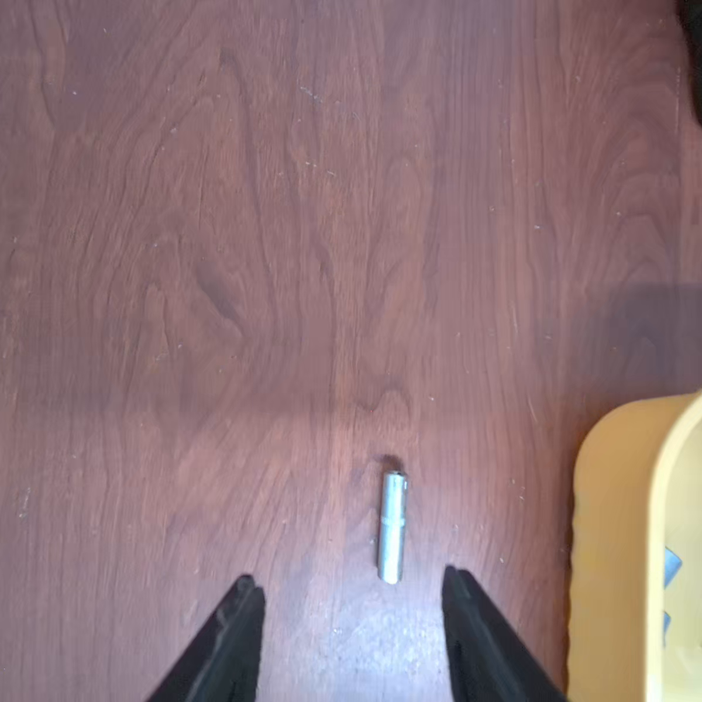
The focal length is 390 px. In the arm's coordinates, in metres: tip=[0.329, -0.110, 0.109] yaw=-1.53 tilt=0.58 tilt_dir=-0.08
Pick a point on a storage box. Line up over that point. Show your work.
Storage box: pixel (612, 516)
Spot straight below the gripper: (343, 488)
Offset right in the image ≈ 0.110 m
Offset up in the image ≈ -0.004 m
Image right, in the arm's axes = (cos(yaw), sin(yaw)) = (cos(-1.53), sin(-1.53)) = (0.041, -0.999)
Image up, in the arm's axes = (-sin(yaw), cos(yaw)) = (0.999, 0.041)
Move = offset right · image right + offset up · image up = 0.110 · (0.041, -0.999) + (-0.004) · (0.999, 0.041) = (0.001, -0.110) m
Target = tip + move = (0.329, -0.110) + (0.001, -0.110) = (0.330, -0.220) m
Length of the move = √(0.001² + (-0.110)²) = 0.110 m
Lined up already (within 0.02 m)? 0.110 ≥ 0.02, so no
